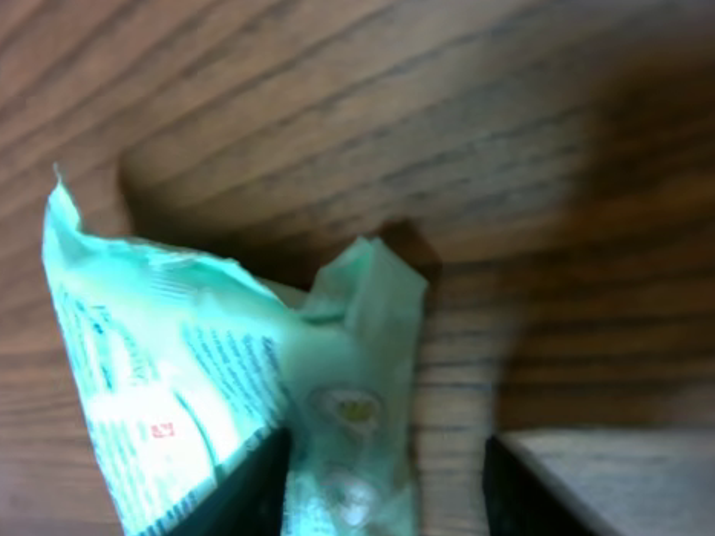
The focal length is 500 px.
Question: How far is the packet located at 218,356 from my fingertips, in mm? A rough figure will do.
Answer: 37

